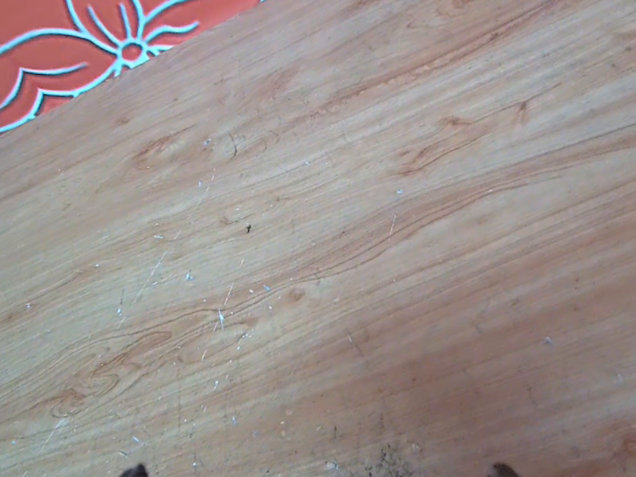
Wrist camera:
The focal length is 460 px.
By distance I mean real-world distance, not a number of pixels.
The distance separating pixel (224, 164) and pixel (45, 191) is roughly 19.1cm.
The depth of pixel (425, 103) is 30.1cm.
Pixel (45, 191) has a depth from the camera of 41.3cm.
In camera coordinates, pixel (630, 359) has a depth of 18.2cm.
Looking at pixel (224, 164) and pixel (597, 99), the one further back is pixel (224, 164).
